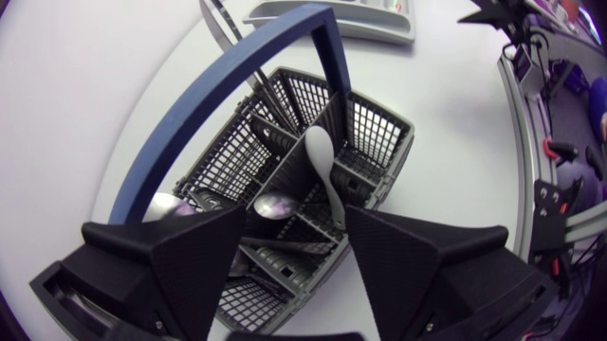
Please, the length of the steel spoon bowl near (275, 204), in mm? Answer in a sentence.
The maximum extent of the steel spoon bowl near (275, 204) is roughly 34 mm.
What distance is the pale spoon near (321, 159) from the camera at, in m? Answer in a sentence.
The camera sees the pale spoon near (321, 159) at a depth of 0.166 m.
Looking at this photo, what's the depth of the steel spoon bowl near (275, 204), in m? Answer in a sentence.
In this image, the depth of the steel spoon bowl near (275, 204) is roughly 0.155 m.
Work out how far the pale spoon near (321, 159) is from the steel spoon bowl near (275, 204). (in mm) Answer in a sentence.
A string stretched from the pale spoon near (321, 159) to the steel spoon bowl near (275, 204) would measure 49 mm.
